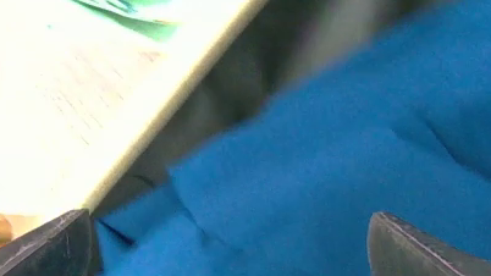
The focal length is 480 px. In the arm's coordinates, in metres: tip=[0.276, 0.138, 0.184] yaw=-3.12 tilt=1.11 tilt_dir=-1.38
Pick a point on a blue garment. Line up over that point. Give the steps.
Blue garment: at (400, 171)
Going straight down, the gripper lands at: (280, 236)
Error right in the image ≈ 0.053 m
Error up in the image ≈ 0.026 m
Image right, in the arm's axes = (cos(yaw), sin(yaw)) = (cos(-3.12), sin(-3.12)) = (-1.000, -0.022)
Image up, in the arm's axes = (-sin(yaw), cos(yaw)) = (0.022, -1.000)
Move = error right × image right + error up × image up = 0.053 × (-1.000, -0.022) + 0.026 × (0.022, -1.000) = (-0.052, -0.027) m
Goal = tip + move = (0.276, 0.138) + (-0.052, -0.027) = (0.224, 0.111) m
Distance to move = √((-0.052)² + (-0.027)²) = 0.059 m
Lined up already (within 0.02 m)? 0.059 ≥ 0.02, so no
